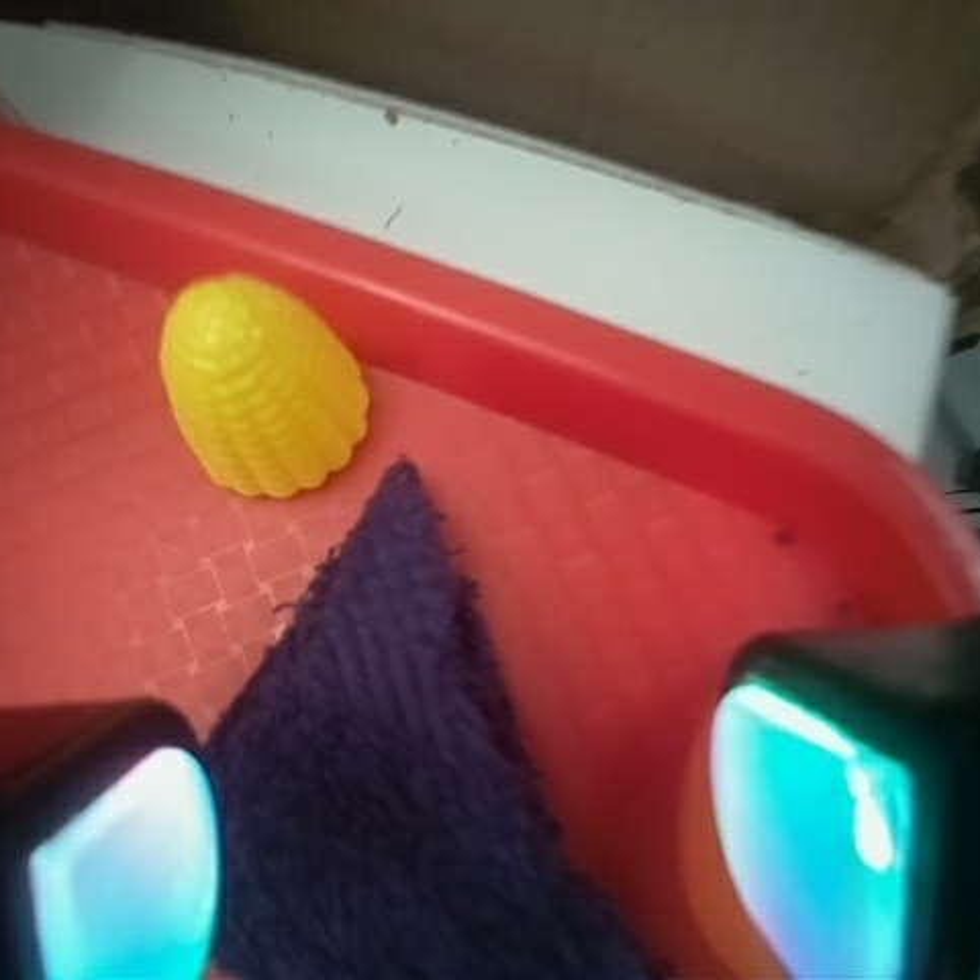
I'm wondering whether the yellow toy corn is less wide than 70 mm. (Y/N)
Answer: Y.
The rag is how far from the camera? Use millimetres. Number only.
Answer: 100
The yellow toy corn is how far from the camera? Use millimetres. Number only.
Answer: 94
